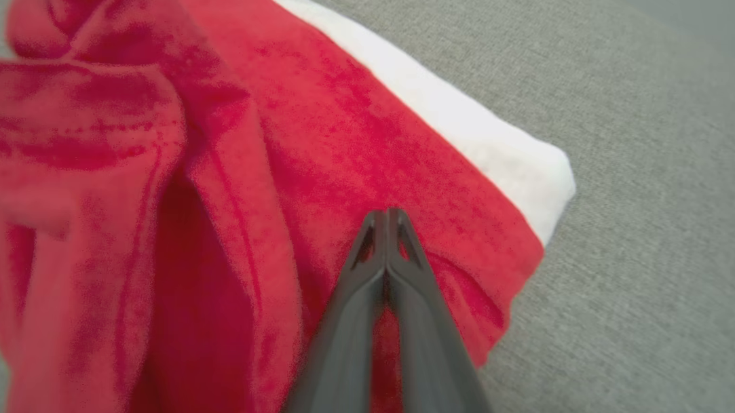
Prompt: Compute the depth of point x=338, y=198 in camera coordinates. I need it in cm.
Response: roughly 11.8 centimeters

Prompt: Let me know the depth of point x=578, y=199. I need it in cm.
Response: roughly 13.1 centimeters

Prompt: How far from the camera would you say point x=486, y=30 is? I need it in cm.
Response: roughly 16.5 centimeters

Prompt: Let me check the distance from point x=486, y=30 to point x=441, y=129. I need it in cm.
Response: roughly 7.5 centimeters

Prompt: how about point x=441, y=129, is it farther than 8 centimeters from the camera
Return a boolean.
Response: true

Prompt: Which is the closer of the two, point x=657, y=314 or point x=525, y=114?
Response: point x=657, y=314

